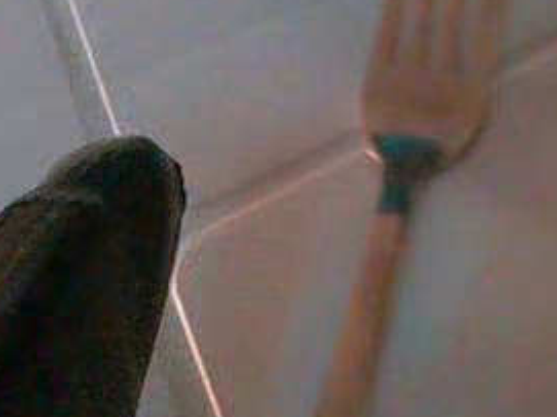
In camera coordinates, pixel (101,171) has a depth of 8.9 cm.
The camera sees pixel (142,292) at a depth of 8.9 cm.
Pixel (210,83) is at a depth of 15.6 cm.
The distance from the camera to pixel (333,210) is 13.5 cm.
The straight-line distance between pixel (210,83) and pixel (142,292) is 7.5 cm.
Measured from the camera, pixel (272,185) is 13.9 cm away.
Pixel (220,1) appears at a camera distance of 17.2 cm.
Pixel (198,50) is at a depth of 16.3 cm.
